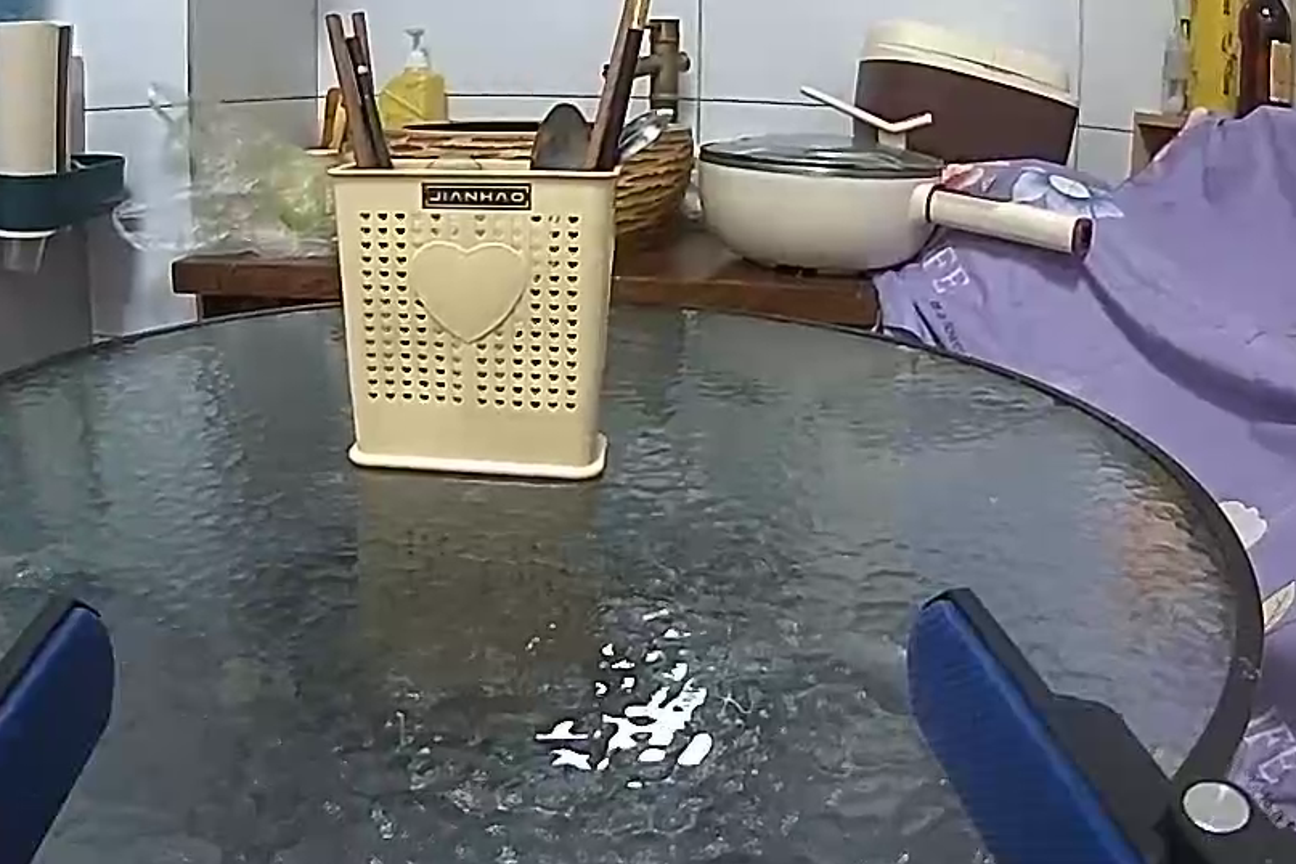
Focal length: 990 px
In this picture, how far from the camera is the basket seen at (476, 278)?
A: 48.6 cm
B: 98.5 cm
A
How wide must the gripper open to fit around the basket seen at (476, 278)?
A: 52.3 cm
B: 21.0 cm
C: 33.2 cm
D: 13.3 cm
D
